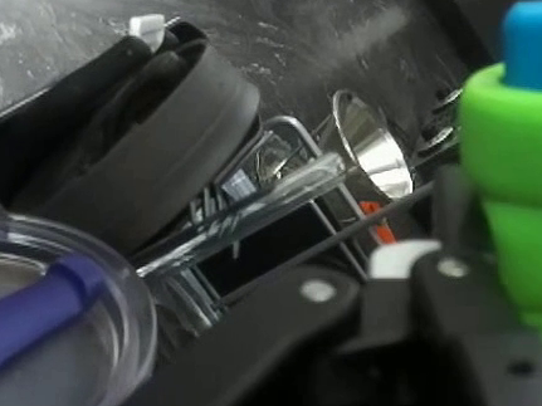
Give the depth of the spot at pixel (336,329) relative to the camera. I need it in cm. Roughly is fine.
The spot at pixel (336,329) sits about 12 cm away.
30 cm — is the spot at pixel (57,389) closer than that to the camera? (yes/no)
yes
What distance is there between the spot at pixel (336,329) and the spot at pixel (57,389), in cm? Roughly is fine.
Estimated: 11 cm.
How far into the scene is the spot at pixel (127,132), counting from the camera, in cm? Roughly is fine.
I'd say 27 cm.
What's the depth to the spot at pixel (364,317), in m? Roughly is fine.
The camera is 0.12 m from the spot at pixel (364,317).
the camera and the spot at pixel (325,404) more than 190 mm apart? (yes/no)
no
